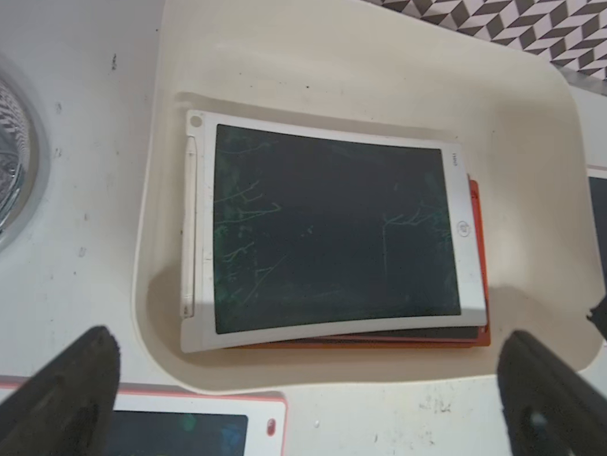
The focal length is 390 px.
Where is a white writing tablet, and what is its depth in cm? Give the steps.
Location: (333, 229)
Edge pixels: (334, 125), (334, 343)
Size in pixels = 343 - 125 = 218 px
True size ≈ 17.4 cm
Distance = focal length × true size / size in pixels = 390 × 17.4 / 218 = 31.1 cm
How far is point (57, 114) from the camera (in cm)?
29.4
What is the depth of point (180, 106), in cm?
32.1
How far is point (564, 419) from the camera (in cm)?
7.2
